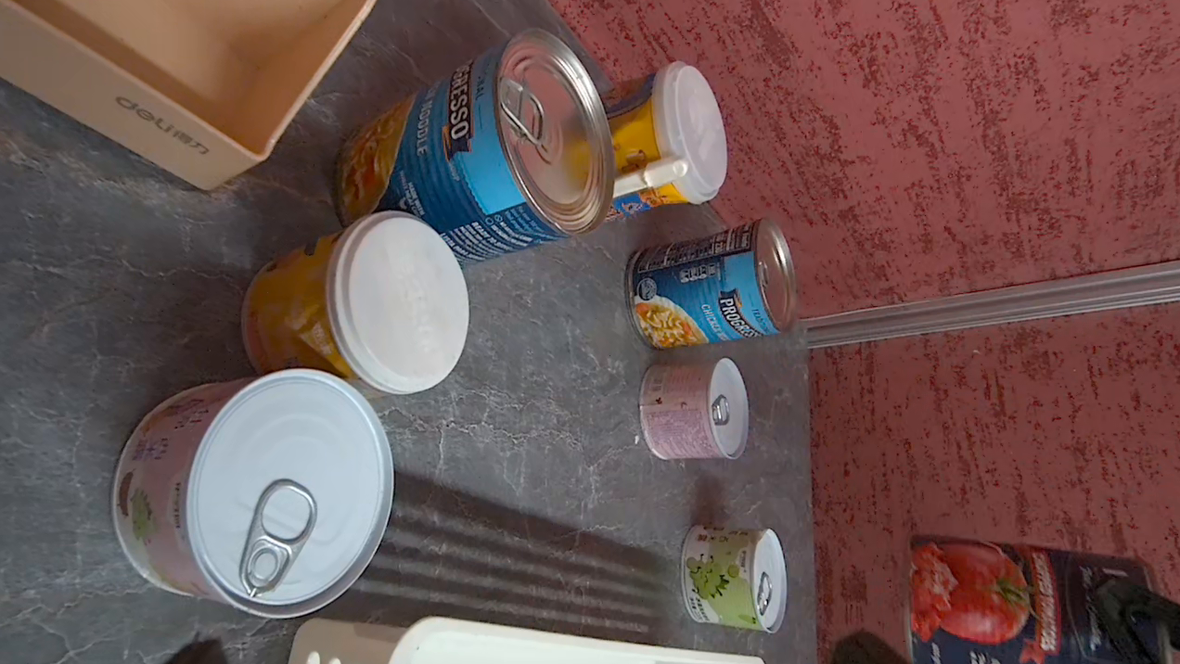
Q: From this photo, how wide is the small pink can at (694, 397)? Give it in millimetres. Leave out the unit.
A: 91
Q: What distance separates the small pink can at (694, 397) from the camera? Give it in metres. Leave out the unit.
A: 0.488
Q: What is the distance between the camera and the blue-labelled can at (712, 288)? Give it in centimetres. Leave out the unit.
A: 47.8
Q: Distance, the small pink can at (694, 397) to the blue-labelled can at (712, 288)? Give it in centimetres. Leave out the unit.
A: 8.0
